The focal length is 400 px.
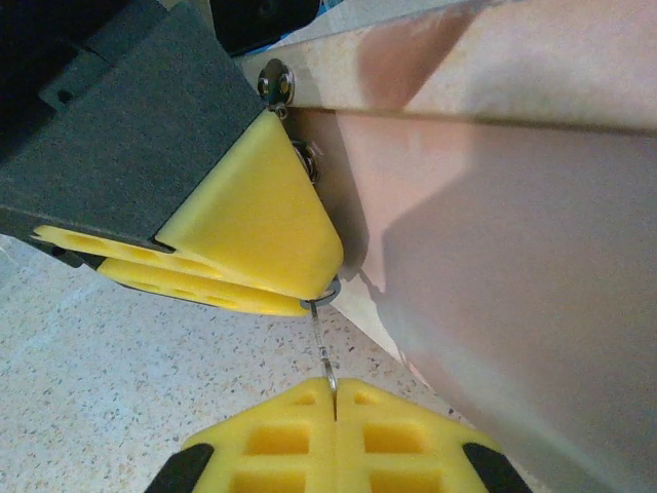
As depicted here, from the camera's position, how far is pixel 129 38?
0.088 meters

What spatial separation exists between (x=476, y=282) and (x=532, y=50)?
4.2cm

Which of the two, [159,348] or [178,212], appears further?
[159,348]

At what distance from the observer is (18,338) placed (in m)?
0.336

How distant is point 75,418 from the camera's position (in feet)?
0.820

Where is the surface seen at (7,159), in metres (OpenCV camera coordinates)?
(-0.059, -0.017, 0.072)

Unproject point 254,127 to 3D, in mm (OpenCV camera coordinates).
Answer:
(-16, -25, 82)

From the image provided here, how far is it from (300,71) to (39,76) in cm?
5.7

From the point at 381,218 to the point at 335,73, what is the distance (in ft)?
0.112

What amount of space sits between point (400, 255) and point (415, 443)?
4.2 centimetres

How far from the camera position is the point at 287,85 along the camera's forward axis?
0.104 metres

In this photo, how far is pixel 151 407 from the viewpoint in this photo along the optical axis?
0.235 metres

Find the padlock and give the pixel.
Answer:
[326,295]

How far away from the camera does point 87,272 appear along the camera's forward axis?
1.214 feet

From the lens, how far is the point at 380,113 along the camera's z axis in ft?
0.256

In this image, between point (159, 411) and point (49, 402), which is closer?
point (159, 411)

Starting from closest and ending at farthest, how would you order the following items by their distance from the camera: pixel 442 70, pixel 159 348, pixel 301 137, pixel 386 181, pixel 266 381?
pixel 442 70, pixel 386 181, pixel 301 137, pixel 266 381, pixel 159 348

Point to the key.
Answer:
(324, 358)

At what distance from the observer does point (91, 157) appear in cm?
7.5
